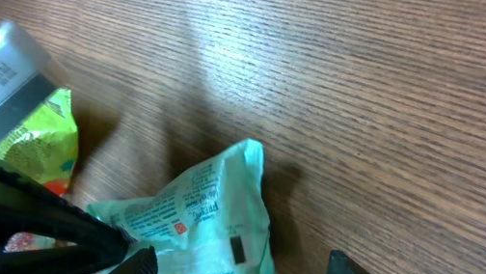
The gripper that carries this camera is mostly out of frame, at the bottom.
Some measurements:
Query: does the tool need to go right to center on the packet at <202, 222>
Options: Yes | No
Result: No
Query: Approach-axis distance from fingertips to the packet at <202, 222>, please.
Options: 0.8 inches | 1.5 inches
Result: 1.5 inches
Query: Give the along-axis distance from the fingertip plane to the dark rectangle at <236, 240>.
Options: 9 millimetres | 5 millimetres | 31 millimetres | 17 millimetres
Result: 31 millimetres
